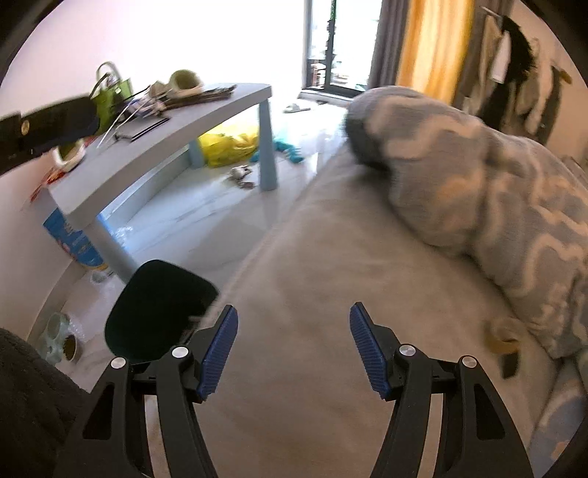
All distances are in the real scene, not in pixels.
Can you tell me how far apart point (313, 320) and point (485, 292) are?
23.0cm

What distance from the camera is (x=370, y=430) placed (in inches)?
4.79

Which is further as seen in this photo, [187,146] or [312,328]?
[187,146]

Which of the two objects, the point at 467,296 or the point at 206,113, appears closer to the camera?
the point at 467,296

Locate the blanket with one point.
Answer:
(496, 191)

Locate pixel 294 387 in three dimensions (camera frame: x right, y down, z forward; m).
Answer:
(0.001, 0.103, 0.144)

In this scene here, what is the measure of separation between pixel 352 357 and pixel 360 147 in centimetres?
23.9

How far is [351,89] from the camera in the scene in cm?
174.9

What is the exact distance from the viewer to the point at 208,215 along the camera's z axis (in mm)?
869

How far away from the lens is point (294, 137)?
1279 mm

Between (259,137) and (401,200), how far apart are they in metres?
0.729

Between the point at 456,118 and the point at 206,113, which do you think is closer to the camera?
the point at 456,118

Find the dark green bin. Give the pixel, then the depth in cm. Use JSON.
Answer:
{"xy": [158, 305], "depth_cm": 35.4}

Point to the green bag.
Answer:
(114,94)

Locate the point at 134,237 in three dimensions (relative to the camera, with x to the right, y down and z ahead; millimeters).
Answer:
(-682, -46, 795)

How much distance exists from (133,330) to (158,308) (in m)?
0.072

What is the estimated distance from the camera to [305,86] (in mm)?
1860

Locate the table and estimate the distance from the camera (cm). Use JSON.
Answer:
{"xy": [165, 147], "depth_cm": 39.1}

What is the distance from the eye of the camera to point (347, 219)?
0.821 feet

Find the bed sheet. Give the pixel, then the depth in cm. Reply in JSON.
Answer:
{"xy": [331, 294], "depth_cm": 19.4}

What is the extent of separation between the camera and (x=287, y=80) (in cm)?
159.5

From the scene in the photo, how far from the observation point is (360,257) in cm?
21.9
